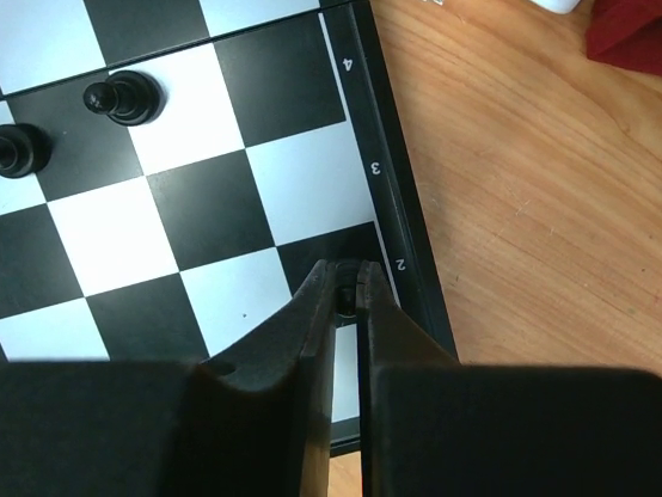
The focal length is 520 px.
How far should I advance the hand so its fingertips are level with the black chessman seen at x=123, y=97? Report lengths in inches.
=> 1.3 in
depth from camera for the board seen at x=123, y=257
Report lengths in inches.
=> 6.2 in
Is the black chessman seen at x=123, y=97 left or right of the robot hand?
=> left
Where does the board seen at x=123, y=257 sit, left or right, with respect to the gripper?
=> left
